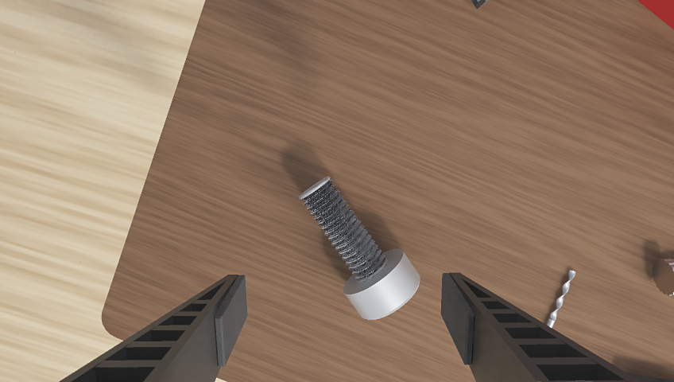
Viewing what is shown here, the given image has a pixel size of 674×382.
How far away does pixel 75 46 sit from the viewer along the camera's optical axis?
0.770 feet

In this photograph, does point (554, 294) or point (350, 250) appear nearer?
point (350, 250)

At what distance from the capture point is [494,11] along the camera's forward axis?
0.730 ft

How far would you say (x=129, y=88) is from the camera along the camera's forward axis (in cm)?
23.7

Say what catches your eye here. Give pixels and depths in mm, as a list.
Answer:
- bolt (370, 267): 219 mm

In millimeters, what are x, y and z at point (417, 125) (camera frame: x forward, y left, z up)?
(234, -43, 35)

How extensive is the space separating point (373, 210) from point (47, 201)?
0.616 feet

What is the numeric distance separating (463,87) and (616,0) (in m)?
0.086

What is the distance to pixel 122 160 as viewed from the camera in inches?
9.61

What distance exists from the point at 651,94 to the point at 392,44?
0.451ft

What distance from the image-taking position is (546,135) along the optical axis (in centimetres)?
23.2

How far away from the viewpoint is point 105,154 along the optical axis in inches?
9.60

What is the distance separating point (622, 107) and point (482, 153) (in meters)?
0.076

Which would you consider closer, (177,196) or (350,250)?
(350,250)

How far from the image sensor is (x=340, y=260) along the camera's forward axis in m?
0.248

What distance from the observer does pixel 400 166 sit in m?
0.238

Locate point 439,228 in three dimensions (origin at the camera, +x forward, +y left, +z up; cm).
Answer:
(24.3, -5.7, -2.1)
